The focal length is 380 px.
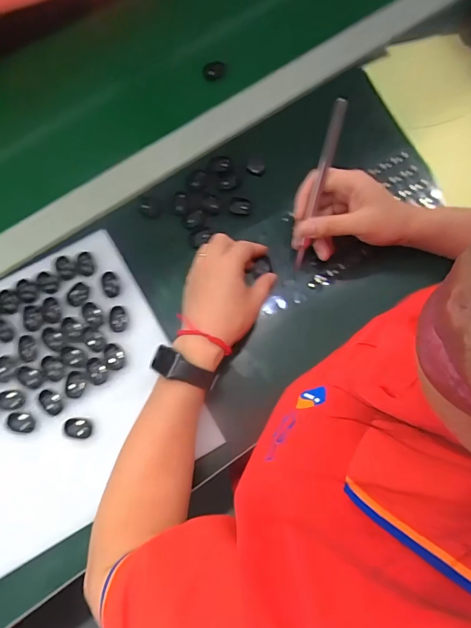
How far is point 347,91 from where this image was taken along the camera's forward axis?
1.648ft

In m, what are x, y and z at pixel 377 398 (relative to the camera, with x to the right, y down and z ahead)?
(0.077, 0.046, 0.203)

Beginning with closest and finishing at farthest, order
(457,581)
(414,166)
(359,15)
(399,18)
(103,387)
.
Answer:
1. (457,581)
2. (103,387)
3. (414,166)
4. (399,18)
5. (359,15)

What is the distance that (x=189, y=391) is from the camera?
1.051 ft

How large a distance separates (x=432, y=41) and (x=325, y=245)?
323 mm

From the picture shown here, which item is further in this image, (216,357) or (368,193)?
(368,193)

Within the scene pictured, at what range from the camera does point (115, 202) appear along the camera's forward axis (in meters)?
0.436

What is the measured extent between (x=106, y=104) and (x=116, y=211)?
44.0 centimetres

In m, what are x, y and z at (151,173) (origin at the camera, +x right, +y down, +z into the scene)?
(-0.096, -0.157, 0.445)

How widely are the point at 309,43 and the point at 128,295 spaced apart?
1.084 metres

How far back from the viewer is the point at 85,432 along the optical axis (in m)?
0.358

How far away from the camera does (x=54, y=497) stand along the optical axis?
34.0 centimetres

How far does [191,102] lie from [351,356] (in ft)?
2.581

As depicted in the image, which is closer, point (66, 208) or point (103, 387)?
point (103, 387)

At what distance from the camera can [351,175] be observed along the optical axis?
0.385 m

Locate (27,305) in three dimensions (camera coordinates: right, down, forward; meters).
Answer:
(-0.213, -0.007, 0.388)

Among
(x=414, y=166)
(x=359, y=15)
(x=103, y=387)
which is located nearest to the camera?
(x=103, y=387)

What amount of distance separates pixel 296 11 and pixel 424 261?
2.771ft

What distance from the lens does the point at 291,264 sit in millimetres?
430

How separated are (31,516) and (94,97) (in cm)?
70.8

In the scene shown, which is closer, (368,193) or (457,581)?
(457,581)

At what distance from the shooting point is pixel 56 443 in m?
0.352

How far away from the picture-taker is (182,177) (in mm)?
447
